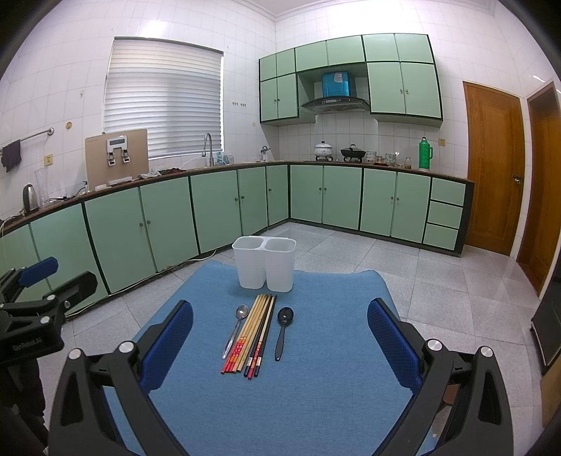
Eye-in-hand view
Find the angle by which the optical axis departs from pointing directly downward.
72 degrees.
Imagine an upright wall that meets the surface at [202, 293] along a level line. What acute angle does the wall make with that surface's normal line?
0 degrees.
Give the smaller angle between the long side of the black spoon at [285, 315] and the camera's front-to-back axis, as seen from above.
16 degrees.
